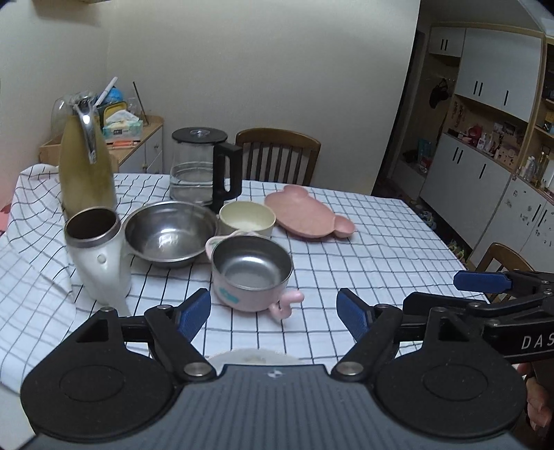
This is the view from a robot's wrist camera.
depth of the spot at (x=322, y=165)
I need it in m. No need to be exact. 1.47 metres.
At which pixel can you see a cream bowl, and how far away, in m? (x=248, y=218), 0.56 metres
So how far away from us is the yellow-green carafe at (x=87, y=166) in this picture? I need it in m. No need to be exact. 0.42 metres.
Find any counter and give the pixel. (x=364, y=242)
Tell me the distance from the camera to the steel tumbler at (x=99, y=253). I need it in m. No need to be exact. 0.28 metres.
